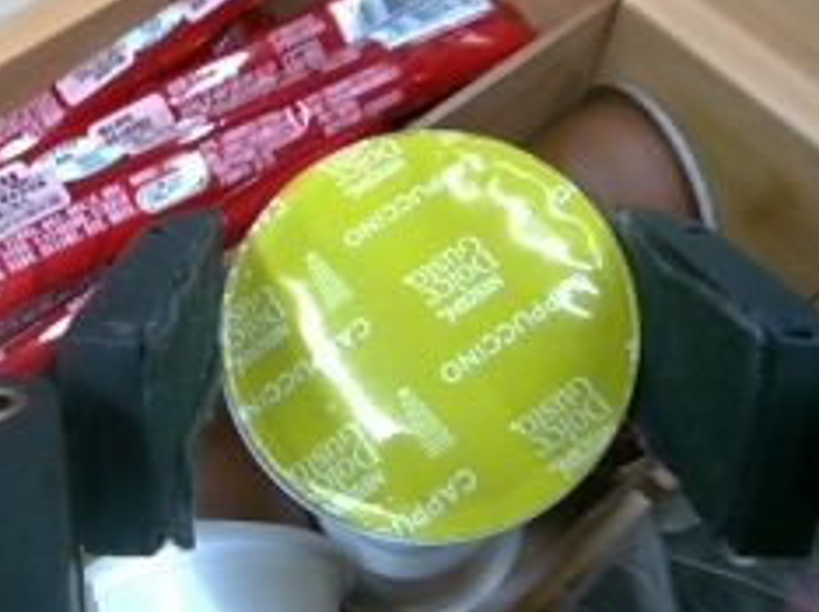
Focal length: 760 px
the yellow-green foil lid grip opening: 0.046 m
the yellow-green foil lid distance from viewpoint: 0.084 m
